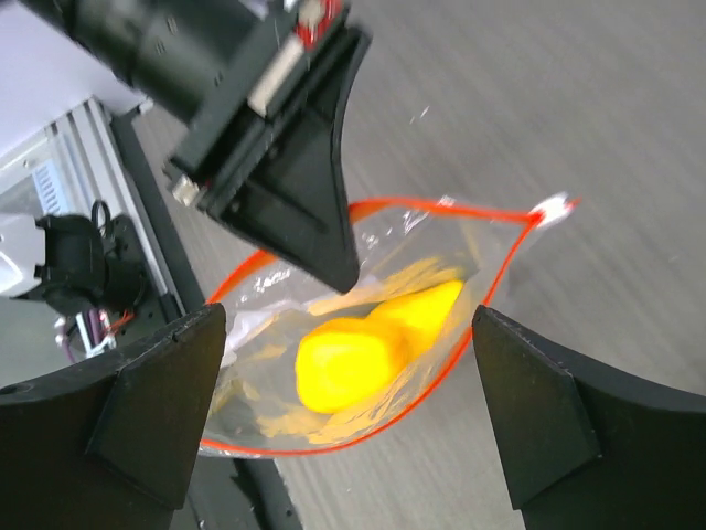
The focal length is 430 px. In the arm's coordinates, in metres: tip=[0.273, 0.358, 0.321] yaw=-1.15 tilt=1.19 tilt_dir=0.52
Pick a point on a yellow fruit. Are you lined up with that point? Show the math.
Yellow fruit: pixel (349, 358)
Going straight down, the gripper lands at: (418, 371)
Error right in the image: about -0.046 m
Error up in the image: about 0.004 m
Image right, in the arm's axes = (cos(yaw), sin(yaw)) = (cos(-1.15), sin(-1.15)) = (0.408, -0.913)
Image up, in the arm's axes = (-sin(yaw), cos(yaw)) = (0.913, 0.408)
Move = error right * image right + error up * image up = -0.046 * (0.408, -0.913) + 0.004 * (0.913, 0.408) = (-0.015, 0.044) m
Target = tip + move = (0.273, 0.358) + (-0.015, 0.044) = (0.258, 0.402) m
Length of the move = sqrt((-0.015)^2 + 0.044^2) = 0.046 m
Lined up (within 0.02 m)? 0.046 >= 0.02, so no
